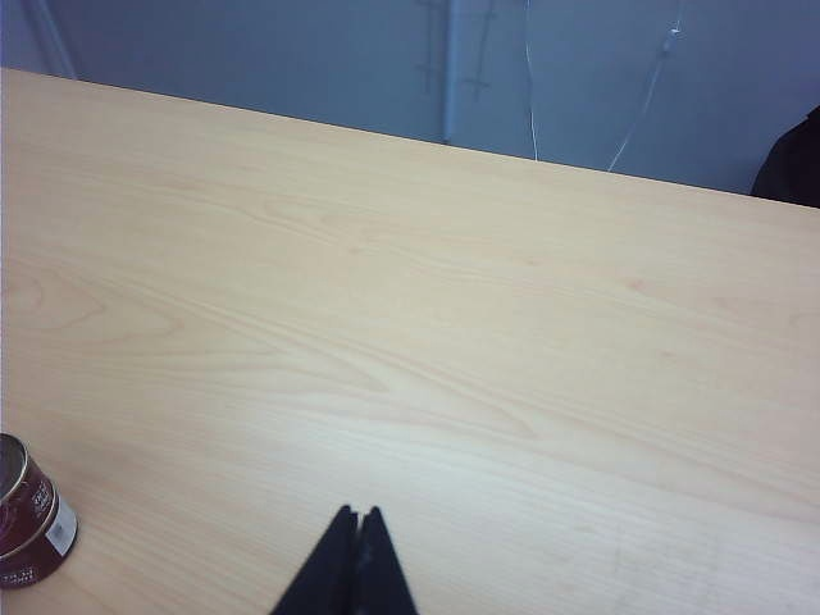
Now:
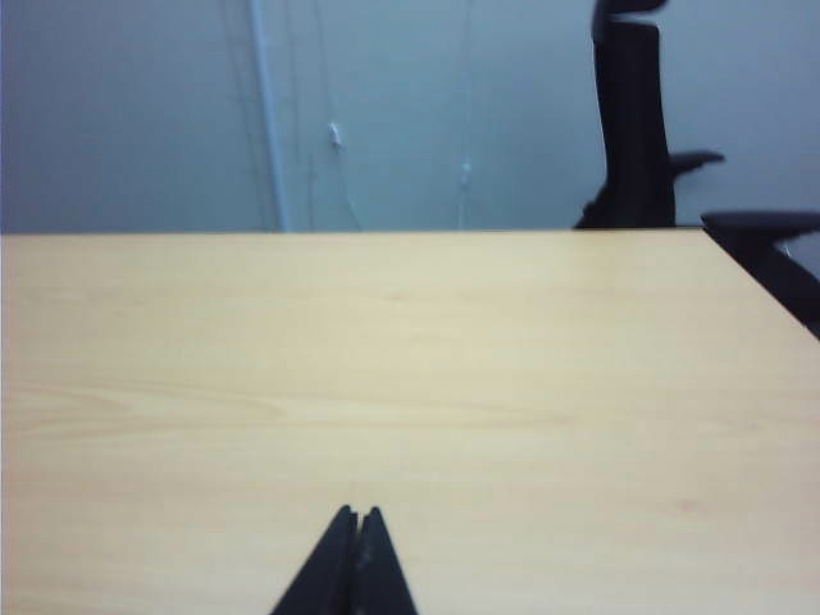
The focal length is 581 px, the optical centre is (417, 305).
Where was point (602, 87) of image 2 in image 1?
out of view
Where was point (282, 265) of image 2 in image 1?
[505, 209]
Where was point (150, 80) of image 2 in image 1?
out of view
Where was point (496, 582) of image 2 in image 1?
out of view
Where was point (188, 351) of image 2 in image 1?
[426, 321]
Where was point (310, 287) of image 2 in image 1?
[538, 249]
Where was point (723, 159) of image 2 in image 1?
out of view
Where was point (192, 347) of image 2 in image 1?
[430, 316]
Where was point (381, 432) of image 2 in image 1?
[635, 487]
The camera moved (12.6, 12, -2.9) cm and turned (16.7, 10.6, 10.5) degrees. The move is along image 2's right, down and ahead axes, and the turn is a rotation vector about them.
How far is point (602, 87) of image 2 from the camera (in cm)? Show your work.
Same point in image 1: out of view, so can't triangulate
Depth by eye ≈ 128.3 cm
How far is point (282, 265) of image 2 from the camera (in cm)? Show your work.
Same point in image 1: (505, 209)
Lens distortion: small
Corrected for the turn = (505, 209) rotated by (-16.7, -10.6, -10.5) degrees = (393, 375)
Parallax in x = 393 - 282 = 111 px
Pixels from centre = 393 - 417 = -24 px
Depth = (focal length · move right - pixels from centre · move ahead) / parallax = (581 · 12.6 - (-24) · (-2.9)) / 111 = (7320.6 - 69.6) / 111 = 7251 / 111 = 65.3 cm
